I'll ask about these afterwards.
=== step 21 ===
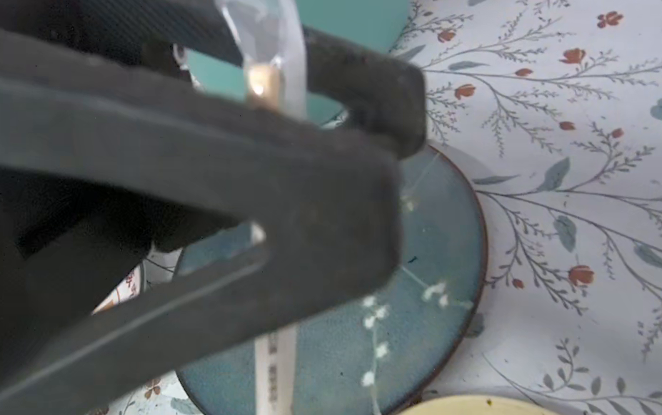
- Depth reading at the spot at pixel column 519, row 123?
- From the viewpoint of this photo, the spot at pixel column 519, row 123 is 354 mm away.
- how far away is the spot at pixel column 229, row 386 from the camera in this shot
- In this image, the depth of the spot at pixel column 229, row 386 is roughly 284 mm.
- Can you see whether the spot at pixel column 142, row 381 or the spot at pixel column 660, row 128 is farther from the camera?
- In terms of distance to the camera, between the spot at pixel column 142, row 381 and the spot at pixel column 660, row 128 the larger belongs to the spot at pixel column 660, row 128.
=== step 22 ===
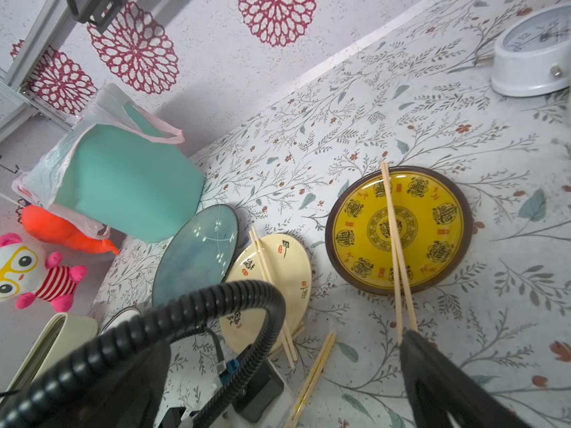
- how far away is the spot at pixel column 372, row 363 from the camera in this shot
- From where the picture was taken, the spot at pixel column 372, row 363 is about 225 mm away.
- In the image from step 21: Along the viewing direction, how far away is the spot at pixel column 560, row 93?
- The distance from the camera to the spot at pixel column 560, row 93 is 358 mm.
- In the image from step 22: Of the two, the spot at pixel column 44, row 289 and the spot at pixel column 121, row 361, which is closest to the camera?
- Checking the spot at pixel column 44, row 289 against the spot at pixel column 121, row 361, the one with less depth is the spot at pixel column 121, row 361.
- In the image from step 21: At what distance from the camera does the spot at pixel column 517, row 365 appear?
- The scene depth at the spot at pixel column 517, row 365 is 259 mm.
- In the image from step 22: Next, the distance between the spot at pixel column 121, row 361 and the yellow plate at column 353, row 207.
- The distance from the spot at pixel column 121, row 361 to the yellow plate at column 353, row 207 is 292 mm.
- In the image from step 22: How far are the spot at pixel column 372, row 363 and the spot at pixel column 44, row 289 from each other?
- Straight-line distance, the spot at pixel column 372, row 363 to the spot at pixel column 44, row 289: 753 mm.
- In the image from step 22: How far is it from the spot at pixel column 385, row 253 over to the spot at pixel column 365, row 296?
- Measured point to point, the spot at pixel column 385, row 253 and the spot at pixel column 365, row 296 are 50 mm apart.
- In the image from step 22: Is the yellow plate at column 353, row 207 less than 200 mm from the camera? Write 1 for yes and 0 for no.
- 0
